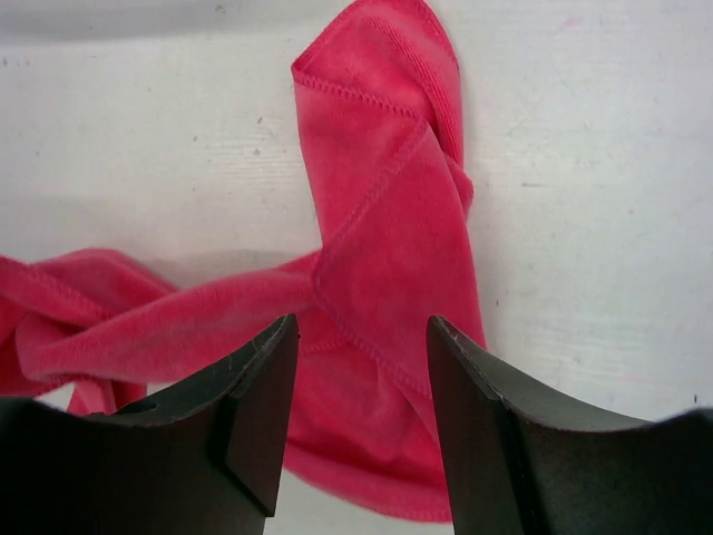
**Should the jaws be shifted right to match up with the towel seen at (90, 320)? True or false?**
false

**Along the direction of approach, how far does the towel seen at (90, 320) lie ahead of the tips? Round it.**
4 cm ahead.

